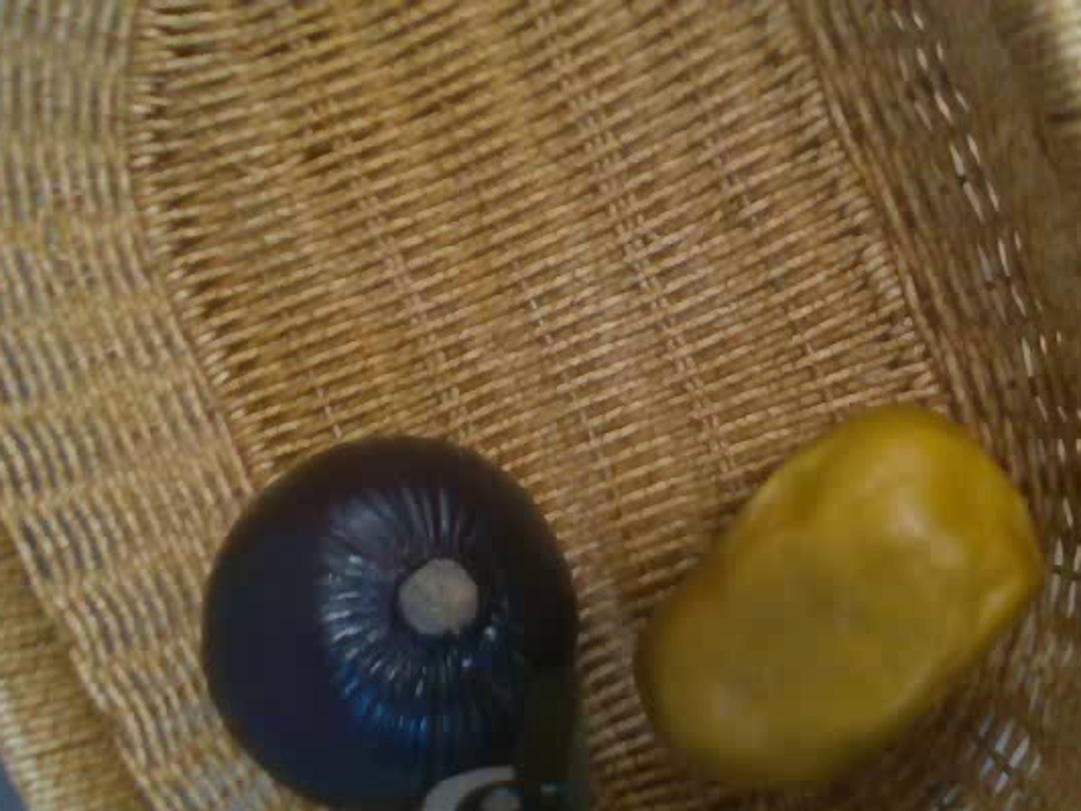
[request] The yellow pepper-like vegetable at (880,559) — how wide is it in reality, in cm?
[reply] 5.5 cm
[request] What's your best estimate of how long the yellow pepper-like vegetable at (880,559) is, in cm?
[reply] 9.1 cm
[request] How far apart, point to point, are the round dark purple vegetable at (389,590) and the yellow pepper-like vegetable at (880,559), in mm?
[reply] 96 mm
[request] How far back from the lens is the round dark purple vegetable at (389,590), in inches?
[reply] 8.8 in
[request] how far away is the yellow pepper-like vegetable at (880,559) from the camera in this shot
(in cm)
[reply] 24.4 cm
